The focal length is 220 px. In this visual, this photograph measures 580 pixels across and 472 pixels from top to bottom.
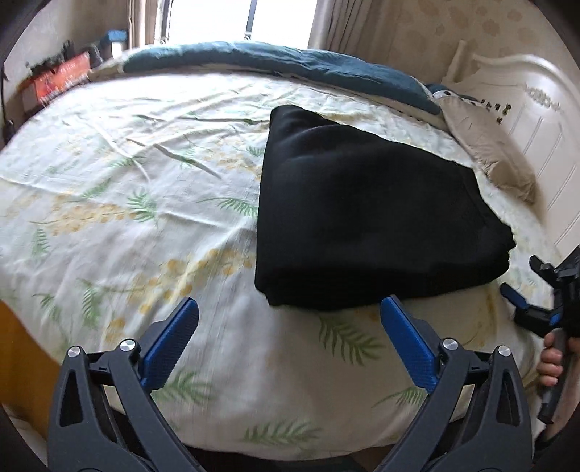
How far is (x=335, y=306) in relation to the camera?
5.60 inches

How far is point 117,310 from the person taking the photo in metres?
0.116

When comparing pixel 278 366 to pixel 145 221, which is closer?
pixel 278 366

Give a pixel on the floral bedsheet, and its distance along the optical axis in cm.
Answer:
(126, 203), 17.0 cm

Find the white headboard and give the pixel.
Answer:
(536, 109)

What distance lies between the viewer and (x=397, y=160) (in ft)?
0.660

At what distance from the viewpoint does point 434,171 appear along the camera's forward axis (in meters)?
0.216

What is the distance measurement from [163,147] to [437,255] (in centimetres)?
30.6

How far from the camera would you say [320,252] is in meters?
0.116

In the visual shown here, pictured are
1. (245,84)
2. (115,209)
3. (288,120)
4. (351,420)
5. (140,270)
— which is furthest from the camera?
(245,84)

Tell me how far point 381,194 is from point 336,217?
5.9 cm

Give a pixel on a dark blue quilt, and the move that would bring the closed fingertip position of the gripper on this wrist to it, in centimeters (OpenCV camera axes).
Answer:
[290,62], offset (0.4, -60.0, 44.0)

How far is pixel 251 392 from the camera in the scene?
0.363ft

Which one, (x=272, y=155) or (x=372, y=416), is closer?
(x=372, y=416)

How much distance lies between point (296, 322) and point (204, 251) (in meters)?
0.084

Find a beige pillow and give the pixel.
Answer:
(485, 153)

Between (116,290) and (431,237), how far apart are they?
0.246 m

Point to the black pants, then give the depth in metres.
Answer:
(369, 214), 0.152 metres

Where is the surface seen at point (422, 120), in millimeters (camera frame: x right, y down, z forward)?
(492, -423, 635)

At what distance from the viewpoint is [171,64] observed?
55.9 cm

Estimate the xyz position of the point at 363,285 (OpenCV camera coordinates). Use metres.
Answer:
(0.044, 0.029, 0.124)

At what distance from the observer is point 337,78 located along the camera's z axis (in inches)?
23.30
